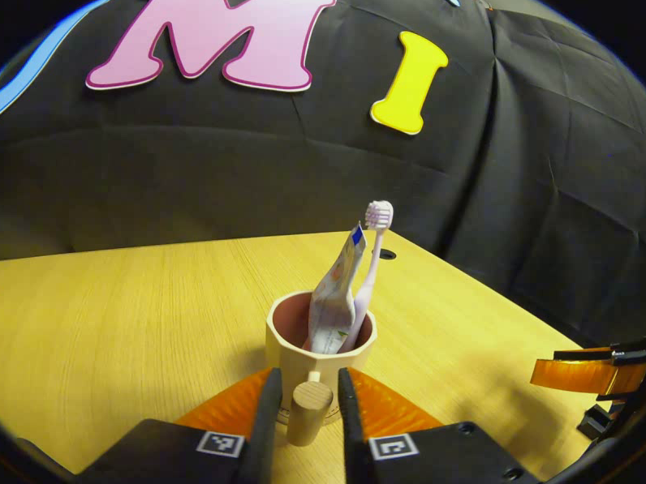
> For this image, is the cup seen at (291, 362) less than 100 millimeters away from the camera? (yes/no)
no
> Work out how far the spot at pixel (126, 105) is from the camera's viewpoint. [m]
0.243 meters
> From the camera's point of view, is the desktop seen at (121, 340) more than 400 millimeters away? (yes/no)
no
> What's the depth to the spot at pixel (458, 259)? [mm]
688 millimeters
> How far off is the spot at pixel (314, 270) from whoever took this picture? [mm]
418 millimeters
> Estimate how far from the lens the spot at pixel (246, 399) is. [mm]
93 millimeters
